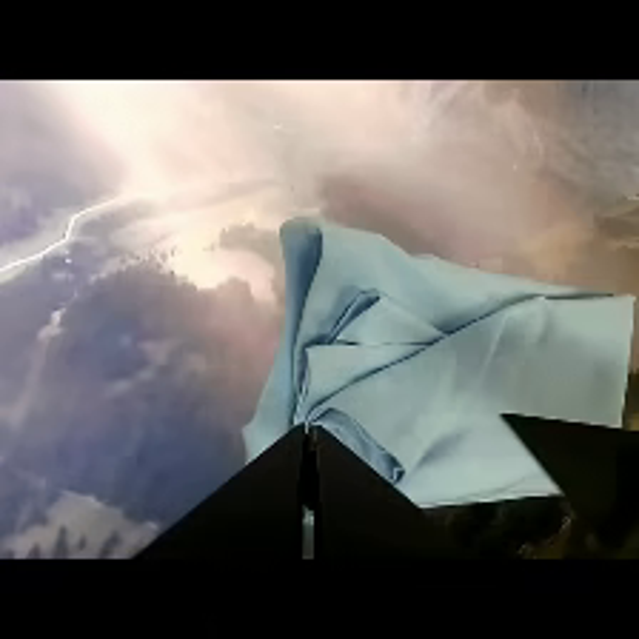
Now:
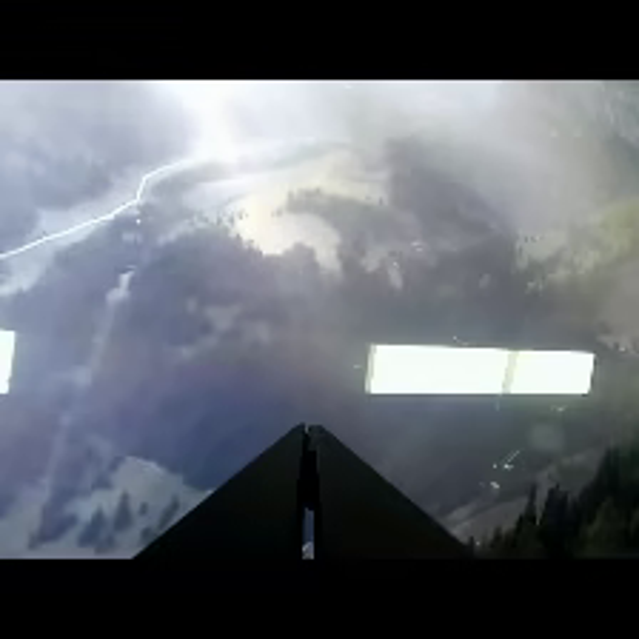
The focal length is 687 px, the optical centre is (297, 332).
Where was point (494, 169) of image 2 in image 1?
[427, 201]
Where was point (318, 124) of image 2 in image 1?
[248, 161]
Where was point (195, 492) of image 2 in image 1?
[135, 525]
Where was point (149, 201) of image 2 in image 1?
[79, 240]
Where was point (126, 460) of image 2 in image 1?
[63, 495]
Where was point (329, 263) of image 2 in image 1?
[264, 296]
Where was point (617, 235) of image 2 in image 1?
[553, 261]
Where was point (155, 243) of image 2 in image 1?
[86, 281]
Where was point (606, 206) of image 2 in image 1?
[540, 234]
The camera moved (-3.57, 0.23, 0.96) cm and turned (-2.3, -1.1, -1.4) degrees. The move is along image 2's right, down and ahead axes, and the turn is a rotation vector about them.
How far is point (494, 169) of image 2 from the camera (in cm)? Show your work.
In image 1: (427, 201)
Lens distortion: small
Corrected for the turn = (427, 201) rotated by (2.3, 1.1, 1.4) degrees = (445, 175)
Parallax in x = 445 − 494 = -49 px
Pixels from centre = 445 − 297 = 148 px
Depth = (focal length × move right − pixels from centre × move ahead) / parallax = (687 × (-3.57) − 148 × 0.96) / (-49) = (-2452.59 − 142.08) / (-49) = -2594.67 / (-49) = 53.0 cm
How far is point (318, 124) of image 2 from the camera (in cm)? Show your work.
In image 1: (248, 161)
Lens distortion: small
Corrected for the turn = (248, 161) rotated by (2.3, 1.1, 1.4) degrees = (265, 131)
Parallax in x = 265 − 318 = -53 px
Pixels from centre = 265 − 297 = -32 px
Depth = (focal length × move right − pixels from centre × move ahead) / parallax = (687 × (-3.57) − (-32) × 0.96) / (-53) = (-2452.59 − (-30.72)) / (-53) = -2421.87 / (-53) = 45.7 cm
